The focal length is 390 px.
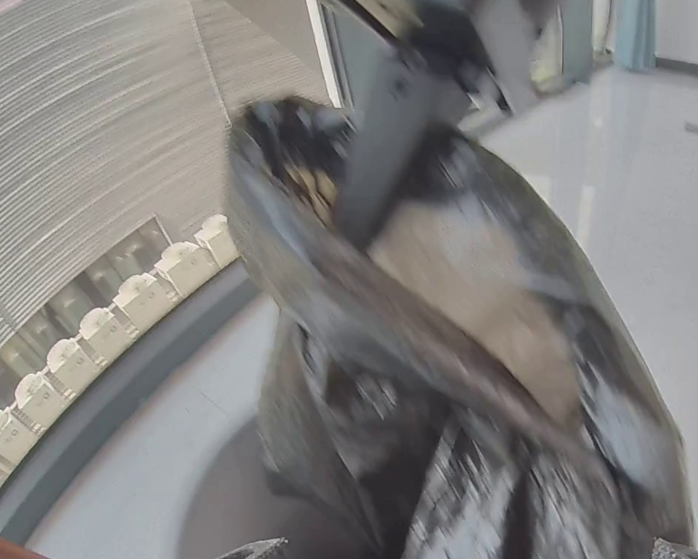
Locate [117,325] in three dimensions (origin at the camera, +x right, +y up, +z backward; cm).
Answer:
(-42.4, -6.6, -68.1)

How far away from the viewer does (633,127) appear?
112.1 cm

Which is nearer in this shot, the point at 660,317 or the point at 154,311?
the point at 660,317

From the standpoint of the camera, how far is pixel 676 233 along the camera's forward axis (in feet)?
1.991

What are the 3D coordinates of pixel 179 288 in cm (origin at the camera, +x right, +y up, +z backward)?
(-33.0, -0.8, -75.8)

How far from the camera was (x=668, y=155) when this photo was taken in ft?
2.966

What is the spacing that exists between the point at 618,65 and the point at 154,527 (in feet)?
10.018

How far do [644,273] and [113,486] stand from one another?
94.1 cm

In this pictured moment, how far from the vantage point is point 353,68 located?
0.866 metres

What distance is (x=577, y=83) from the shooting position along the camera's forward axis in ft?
5.655

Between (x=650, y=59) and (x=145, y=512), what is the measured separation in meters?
3.094

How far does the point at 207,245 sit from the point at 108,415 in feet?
1.172

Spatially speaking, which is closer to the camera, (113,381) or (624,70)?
(113,381)

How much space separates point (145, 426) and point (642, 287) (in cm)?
86.0

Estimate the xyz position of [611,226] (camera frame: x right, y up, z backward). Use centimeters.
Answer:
(52.1, 13.1, -67.4)

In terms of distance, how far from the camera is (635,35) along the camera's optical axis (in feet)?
5.939

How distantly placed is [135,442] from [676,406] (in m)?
0.803

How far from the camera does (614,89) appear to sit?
5.220 feet

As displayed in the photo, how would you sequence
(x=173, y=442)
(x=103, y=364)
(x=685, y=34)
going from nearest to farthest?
(x=173, y=442)
(x=103, y=364)
(x=685, y=34)

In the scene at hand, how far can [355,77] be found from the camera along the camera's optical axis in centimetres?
88.7

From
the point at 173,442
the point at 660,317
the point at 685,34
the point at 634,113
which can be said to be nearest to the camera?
the point at 660,317

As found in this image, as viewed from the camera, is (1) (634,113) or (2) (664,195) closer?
(2) (664,195)

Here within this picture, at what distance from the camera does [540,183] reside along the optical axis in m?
0.887
